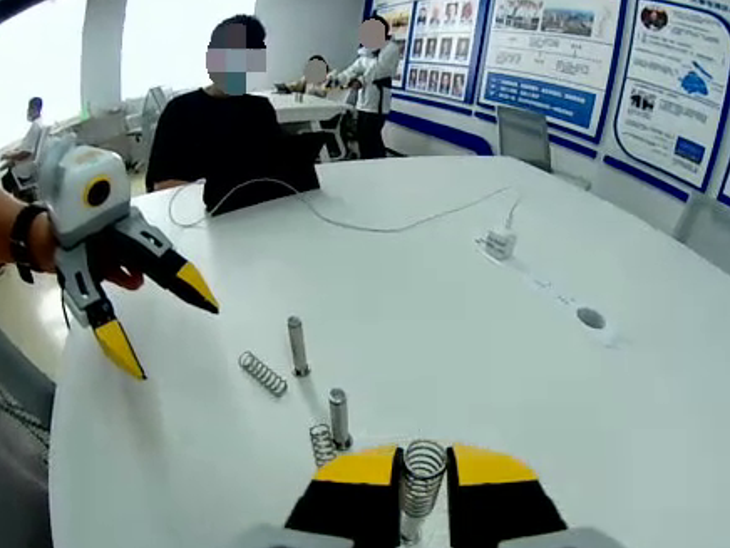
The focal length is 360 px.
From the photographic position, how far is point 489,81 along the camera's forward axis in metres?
2.416

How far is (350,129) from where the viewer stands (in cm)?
253.5

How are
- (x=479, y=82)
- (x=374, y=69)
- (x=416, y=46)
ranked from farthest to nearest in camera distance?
(x=416, y=46)
(x=479, y=82)
(x=374, y=69)

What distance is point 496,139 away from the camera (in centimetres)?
253.7

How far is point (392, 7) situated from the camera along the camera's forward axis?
331.8 cm

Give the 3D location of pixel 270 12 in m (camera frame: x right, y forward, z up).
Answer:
(-1.327, 3.373, 3.181)

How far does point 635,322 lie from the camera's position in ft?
1.168

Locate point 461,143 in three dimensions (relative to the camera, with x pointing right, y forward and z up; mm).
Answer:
(831, 2925, 1182)

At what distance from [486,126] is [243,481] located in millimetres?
2946

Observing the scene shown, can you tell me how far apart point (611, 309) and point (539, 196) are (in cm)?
45.6

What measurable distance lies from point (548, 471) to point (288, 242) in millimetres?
423

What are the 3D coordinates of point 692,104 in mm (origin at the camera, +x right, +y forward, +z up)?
(1665, 1083, 939)

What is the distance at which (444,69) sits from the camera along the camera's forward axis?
2844 mm

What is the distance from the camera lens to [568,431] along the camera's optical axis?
23.5cm

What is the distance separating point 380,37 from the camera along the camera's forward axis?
7.407 feet

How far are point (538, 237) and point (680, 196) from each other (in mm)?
1636

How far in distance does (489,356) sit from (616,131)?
82.30 inches

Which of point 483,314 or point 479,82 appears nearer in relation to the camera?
point 483,314

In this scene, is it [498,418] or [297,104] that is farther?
[297,104]

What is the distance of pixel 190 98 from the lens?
987 mm

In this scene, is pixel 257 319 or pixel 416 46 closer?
pixel 257 319

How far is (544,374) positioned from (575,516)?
147 millimetres

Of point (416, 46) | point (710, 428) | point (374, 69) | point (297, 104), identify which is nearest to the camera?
point (710, 428)
